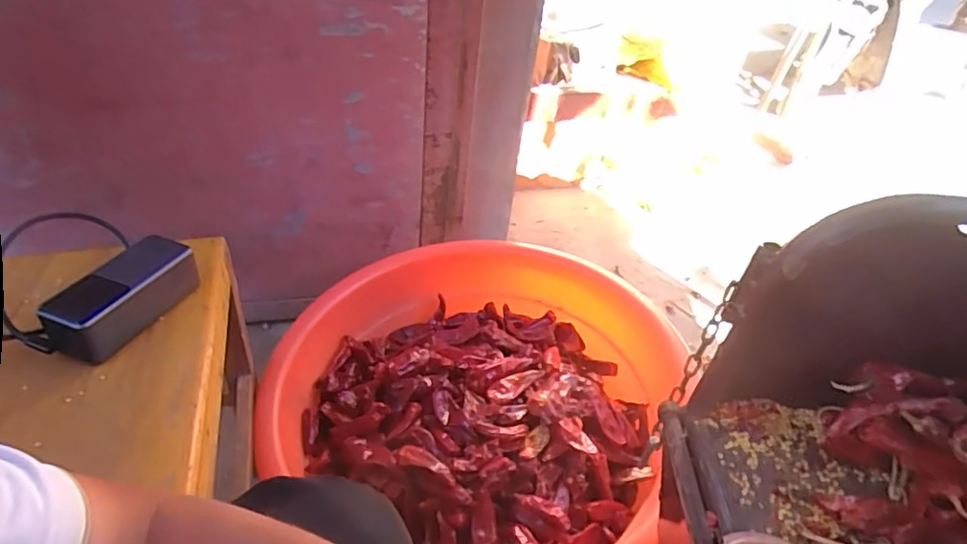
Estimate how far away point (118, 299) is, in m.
0.49
